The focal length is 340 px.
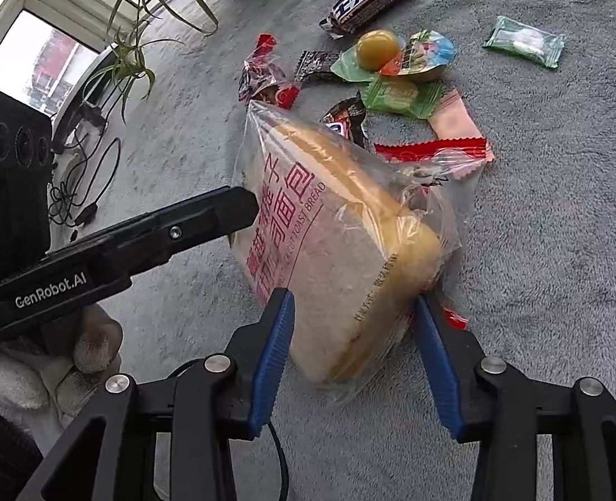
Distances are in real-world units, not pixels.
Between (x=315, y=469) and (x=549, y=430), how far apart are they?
14.4cm

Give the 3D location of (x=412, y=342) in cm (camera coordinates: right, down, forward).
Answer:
(4.7, 4.3, 15.0)

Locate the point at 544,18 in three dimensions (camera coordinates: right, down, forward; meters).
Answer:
(0.134, -0.132, 0.128)

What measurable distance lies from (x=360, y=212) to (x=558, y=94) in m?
0.126

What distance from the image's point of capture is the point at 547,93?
127 mm

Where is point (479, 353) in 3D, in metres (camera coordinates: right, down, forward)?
(0.044, 0.028, 0.079)

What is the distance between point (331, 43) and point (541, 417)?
258 mm

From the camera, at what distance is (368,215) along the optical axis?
10.1cm

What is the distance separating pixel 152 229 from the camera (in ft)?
0.410

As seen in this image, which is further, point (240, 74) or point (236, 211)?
point (240, 74)

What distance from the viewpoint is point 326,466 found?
0.163m

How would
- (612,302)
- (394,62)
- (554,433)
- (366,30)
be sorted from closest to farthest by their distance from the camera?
(554,433), (612,302), (394,62), (366,30)

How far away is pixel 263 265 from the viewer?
0.148 m

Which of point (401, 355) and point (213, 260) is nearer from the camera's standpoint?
point (401, 355)

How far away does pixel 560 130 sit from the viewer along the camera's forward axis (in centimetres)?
12.2

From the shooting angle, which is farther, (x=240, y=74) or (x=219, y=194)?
(x=240, y=74)

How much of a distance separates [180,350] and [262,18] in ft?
1.053

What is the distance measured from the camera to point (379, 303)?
10.1cm

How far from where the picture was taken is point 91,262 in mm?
101

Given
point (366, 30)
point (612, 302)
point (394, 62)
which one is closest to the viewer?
point (612, 302)

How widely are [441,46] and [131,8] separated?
867 millimetres

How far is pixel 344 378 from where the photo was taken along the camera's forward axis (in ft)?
0.458

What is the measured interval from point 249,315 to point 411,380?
10.9cm
